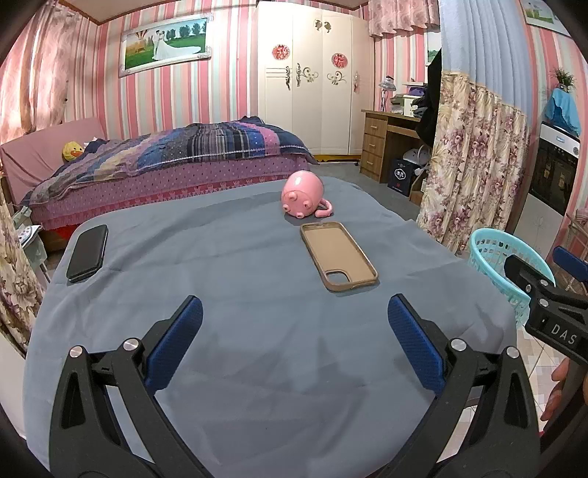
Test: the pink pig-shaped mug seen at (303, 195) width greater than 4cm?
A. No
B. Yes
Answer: B. Yes
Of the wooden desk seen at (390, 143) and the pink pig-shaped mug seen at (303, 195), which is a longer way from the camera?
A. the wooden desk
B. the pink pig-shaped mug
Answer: A. the wooden desk
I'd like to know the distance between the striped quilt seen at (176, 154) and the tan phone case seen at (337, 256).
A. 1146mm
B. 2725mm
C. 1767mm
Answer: A. 1146mm
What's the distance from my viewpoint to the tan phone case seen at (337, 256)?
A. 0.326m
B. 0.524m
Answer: A. 0.326m
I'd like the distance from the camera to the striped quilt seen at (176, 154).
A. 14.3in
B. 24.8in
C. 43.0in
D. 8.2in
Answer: C. 43.0in
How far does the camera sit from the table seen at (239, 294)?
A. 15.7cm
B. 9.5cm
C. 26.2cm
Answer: C. 26.2cm
